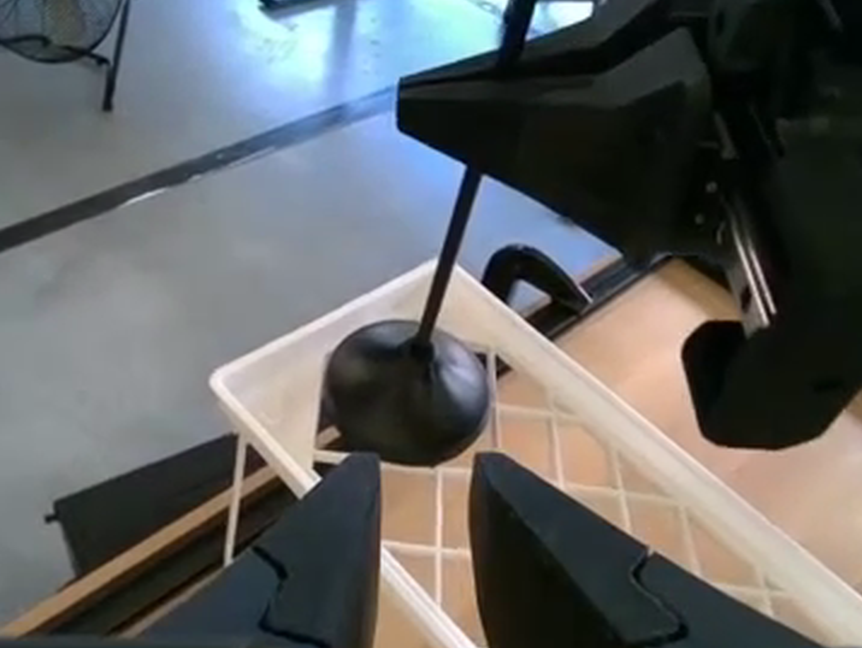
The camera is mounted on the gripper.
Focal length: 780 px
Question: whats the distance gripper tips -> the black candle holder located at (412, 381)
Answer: Estimated at 19.8cm.

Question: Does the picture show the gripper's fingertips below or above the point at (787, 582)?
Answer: In the picture, the gripper's fingertips are above the point at (787, 582).

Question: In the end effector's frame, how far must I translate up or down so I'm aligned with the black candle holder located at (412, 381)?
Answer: Go 6.1cm down.

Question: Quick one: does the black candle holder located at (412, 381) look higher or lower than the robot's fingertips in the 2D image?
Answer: In the 2D image, the black candle holder located at (412, 381) appears higher than the robot's fingertips.

